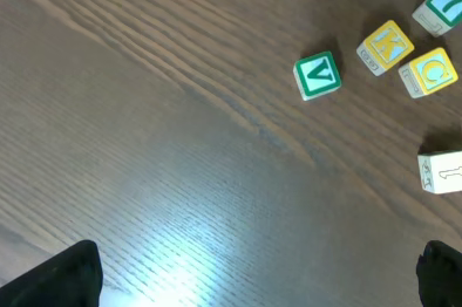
Suppose the image is cut down the middle and the two halves trade places. Would the yellow-faced cube near (387, 46) then sit in the left-hand half?
(A) no (B) yes
B
Is 'go right' good advice for getting the gripper to the yellow-faced cube near (387, 46), judging by the camera view?
(A) yes (B) no
A
